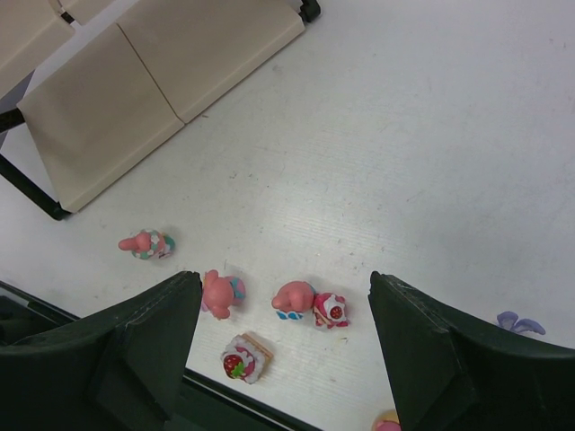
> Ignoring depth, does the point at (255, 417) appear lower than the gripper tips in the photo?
Yes.
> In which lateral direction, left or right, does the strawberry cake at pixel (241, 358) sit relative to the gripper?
Hmm, left.
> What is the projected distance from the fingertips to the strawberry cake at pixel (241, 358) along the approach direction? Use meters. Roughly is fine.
That'd be 0.05 m.
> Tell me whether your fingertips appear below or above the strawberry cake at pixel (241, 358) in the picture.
The fingertips appear above the strawberry cake at pixel (241, 358) in the picture.
